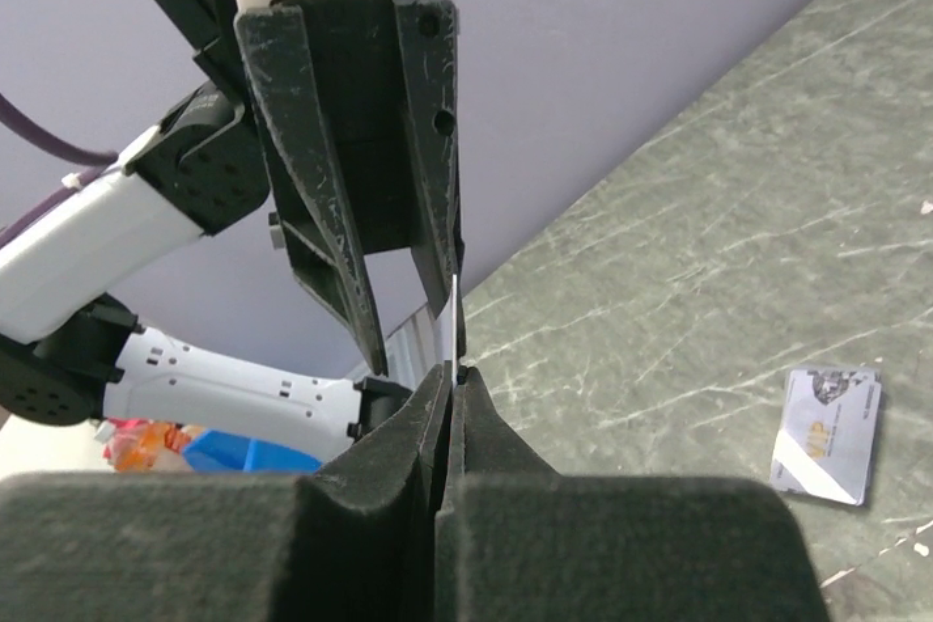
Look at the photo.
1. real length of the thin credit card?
9.2 cm
